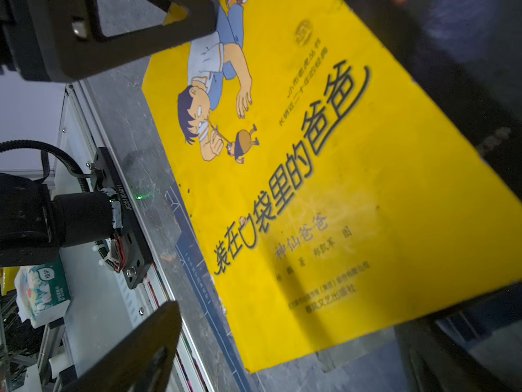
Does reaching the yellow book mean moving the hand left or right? Right.
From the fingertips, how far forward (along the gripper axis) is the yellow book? 1.2 centimetres.
